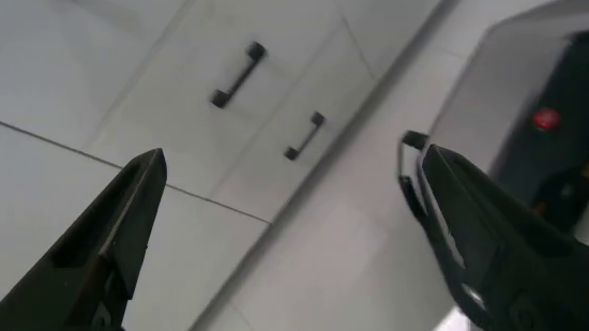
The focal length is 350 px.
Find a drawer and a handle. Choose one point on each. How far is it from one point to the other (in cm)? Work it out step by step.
Drawer: pixel (266, 176), depth: about 63.5 cm
Handle: pixel (256, 51), depth: about 47.3 cm
Gap in the image plane: about 17.0 cm
Depth gap = 63.5 - 47.3 = 16.2 cm
Distance = sqrt(gap in the image plane^2 + depth gap^2) = sqrt(17.0^2 + 16.2^2) = 23.5 cm
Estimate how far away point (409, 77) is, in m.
0.807
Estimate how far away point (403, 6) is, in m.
0.636
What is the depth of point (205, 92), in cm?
46.1
